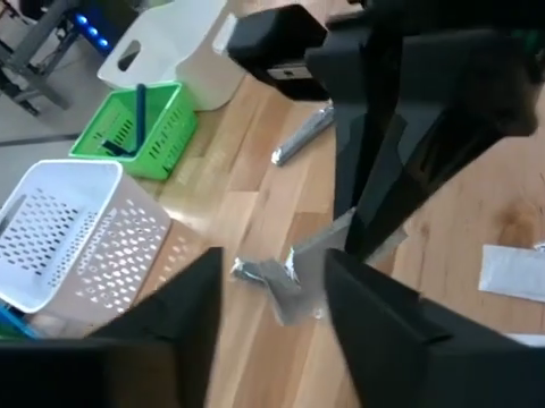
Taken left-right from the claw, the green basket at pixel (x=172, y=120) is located 0.089 m left.
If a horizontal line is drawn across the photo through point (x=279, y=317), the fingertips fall above it.
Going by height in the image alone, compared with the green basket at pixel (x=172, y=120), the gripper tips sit lower.
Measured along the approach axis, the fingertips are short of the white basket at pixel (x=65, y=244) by 0.324 m.
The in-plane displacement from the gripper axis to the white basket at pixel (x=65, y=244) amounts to 0.235 m left and 0.148 m down.
